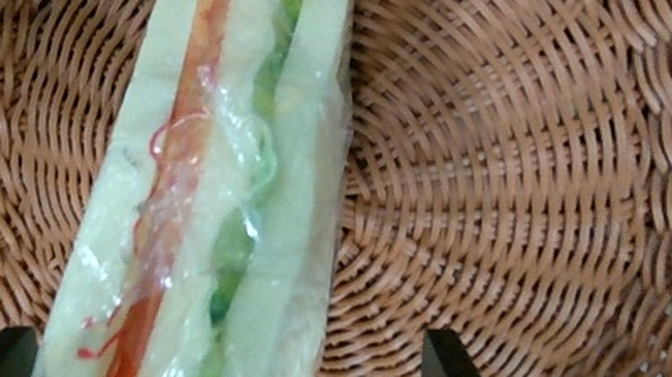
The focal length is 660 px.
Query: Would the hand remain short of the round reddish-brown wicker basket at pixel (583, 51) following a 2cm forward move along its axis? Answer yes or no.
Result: Yes
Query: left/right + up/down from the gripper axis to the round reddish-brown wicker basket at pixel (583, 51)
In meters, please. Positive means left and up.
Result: -0.100, 0.069
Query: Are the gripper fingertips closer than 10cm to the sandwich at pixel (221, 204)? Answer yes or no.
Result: Yes
